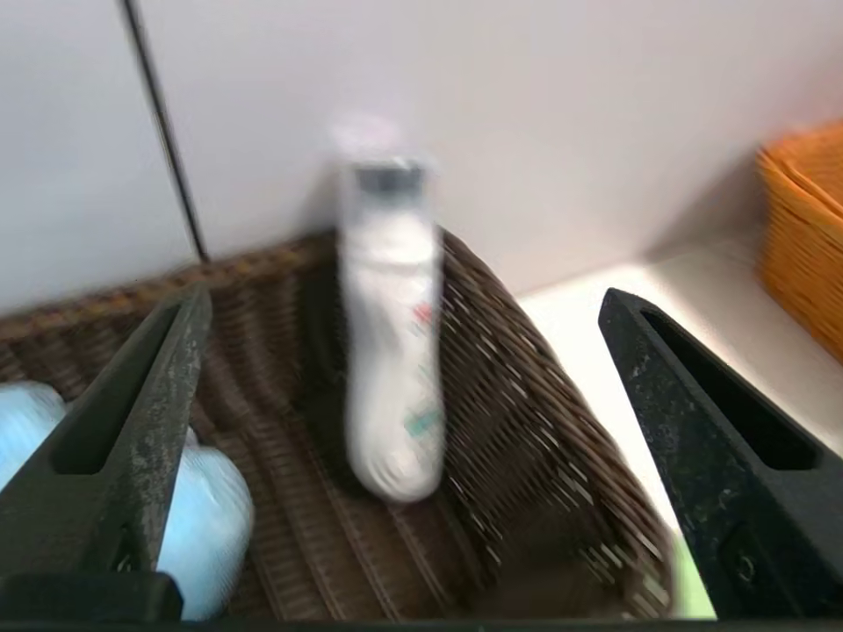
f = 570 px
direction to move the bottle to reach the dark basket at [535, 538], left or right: right
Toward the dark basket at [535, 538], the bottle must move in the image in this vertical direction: down.
